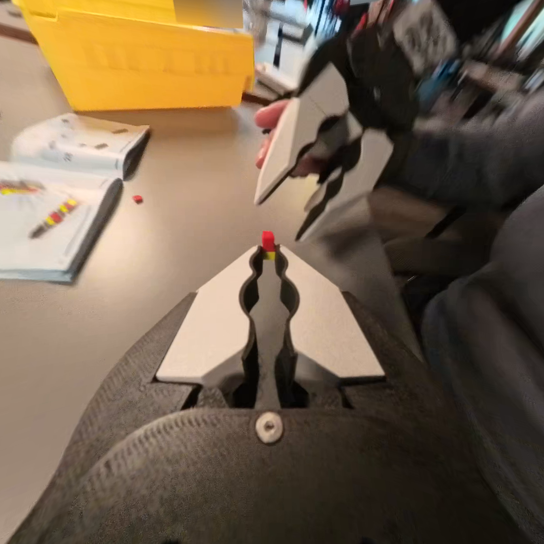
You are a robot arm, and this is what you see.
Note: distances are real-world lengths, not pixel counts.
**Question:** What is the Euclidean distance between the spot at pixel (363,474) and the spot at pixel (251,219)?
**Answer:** 246 millimeters.

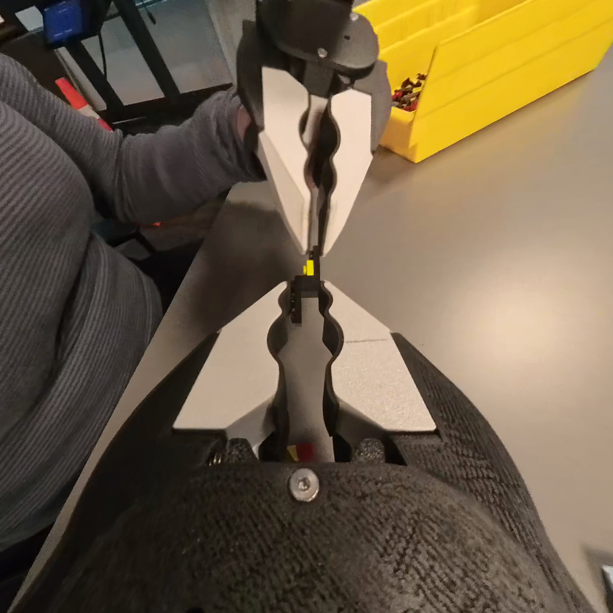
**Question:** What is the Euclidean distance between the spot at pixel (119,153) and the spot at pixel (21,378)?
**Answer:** 246 millimeters.

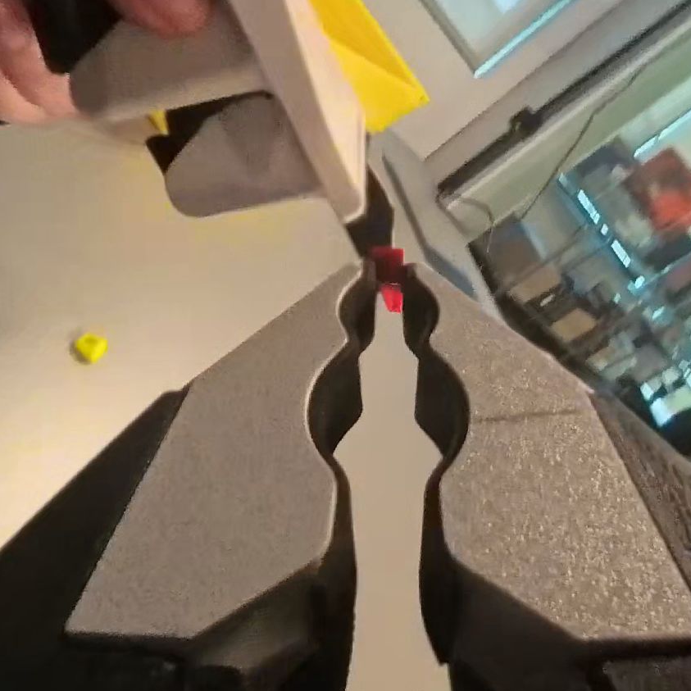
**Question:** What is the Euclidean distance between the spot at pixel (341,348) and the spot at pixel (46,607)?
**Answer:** 53 millimeters.

